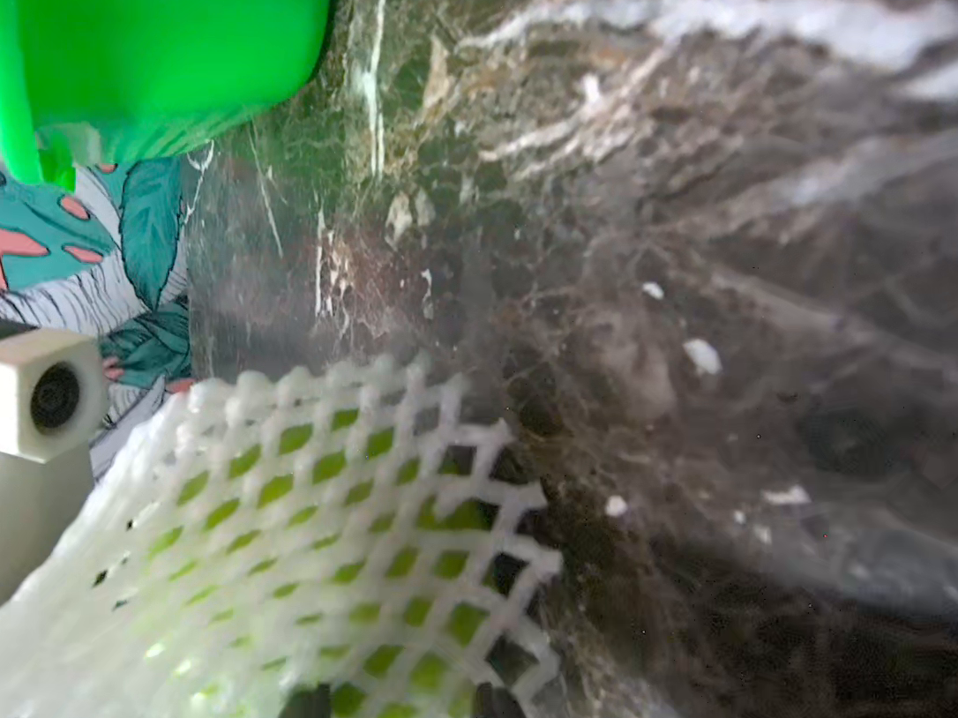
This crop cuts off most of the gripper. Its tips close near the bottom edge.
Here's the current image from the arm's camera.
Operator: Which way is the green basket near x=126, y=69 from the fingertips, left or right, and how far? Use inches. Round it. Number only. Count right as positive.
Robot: -3
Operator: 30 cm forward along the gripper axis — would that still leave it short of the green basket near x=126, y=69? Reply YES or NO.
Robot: NO.
